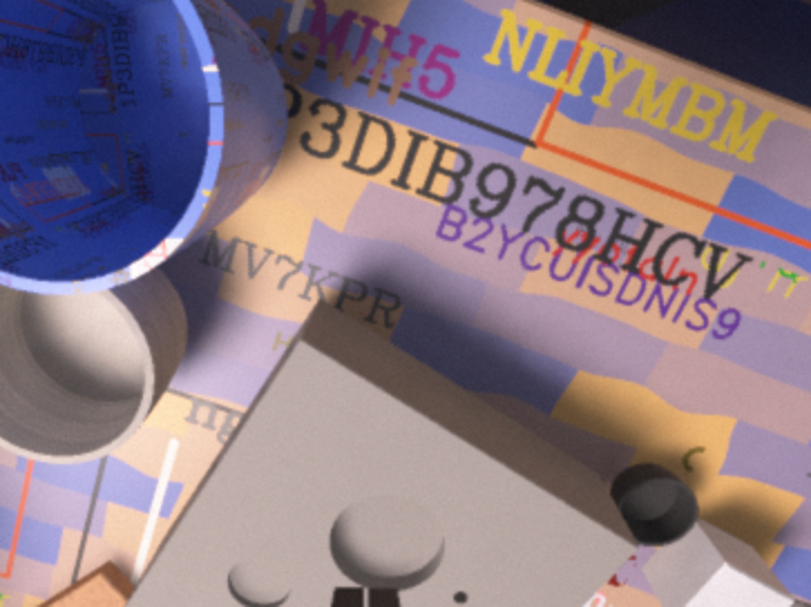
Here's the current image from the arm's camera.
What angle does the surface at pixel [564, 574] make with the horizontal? around 0 deg
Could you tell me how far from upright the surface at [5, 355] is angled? around 5 deg
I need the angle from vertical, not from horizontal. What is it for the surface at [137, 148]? around 90 deg
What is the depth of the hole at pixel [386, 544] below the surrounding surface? around 9 millimeters
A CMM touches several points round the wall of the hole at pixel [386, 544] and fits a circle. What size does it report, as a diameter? around 45 millimeters
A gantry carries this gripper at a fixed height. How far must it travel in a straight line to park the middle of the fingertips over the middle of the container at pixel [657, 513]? around 138 millimeters
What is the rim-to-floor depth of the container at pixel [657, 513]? around 15 millimeters
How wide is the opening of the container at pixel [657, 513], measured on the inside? around 32 millimeters
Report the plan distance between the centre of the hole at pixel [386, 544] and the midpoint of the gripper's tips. around 60 millimeters
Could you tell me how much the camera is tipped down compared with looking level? around 74 deg
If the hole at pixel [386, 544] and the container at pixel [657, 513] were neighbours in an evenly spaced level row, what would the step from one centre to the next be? around 118 millimeters
